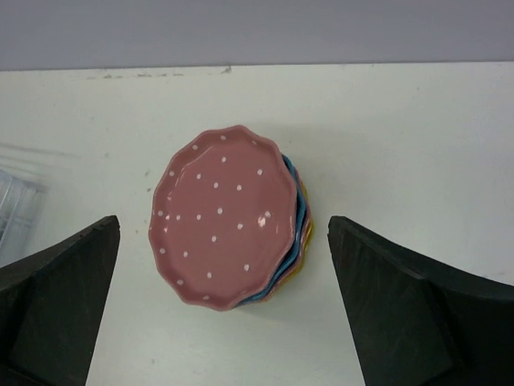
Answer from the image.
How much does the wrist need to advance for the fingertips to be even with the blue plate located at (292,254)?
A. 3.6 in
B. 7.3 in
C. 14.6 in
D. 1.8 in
A. 3.6 in
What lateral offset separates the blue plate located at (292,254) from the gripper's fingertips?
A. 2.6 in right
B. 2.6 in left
A. 2.6 in right
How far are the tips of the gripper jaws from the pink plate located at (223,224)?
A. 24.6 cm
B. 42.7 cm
A. 24.6 cm
